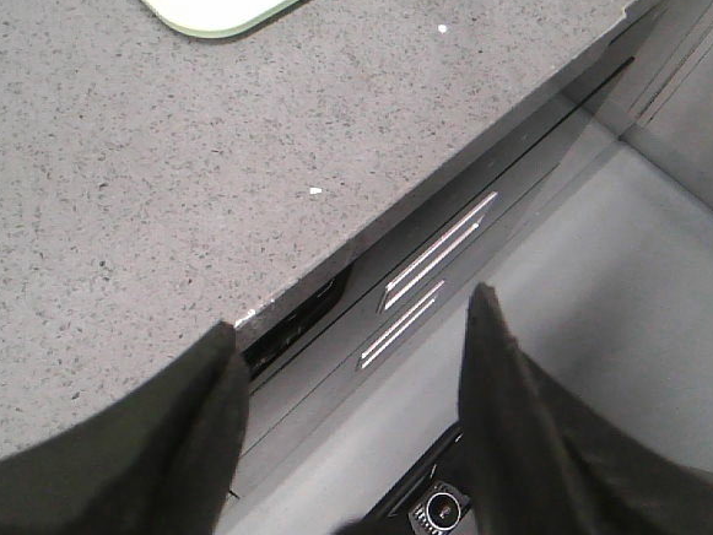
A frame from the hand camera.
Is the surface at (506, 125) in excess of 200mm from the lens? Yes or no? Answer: Yes
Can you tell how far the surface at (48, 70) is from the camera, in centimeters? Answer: 31.7cm
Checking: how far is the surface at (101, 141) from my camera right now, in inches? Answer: 11.9in
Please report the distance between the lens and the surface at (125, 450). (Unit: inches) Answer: 2.9in
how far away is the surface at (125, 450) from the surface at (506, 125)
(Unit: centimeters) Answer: 32.2cm
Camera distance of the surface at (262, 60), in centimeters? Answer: 33.2cm
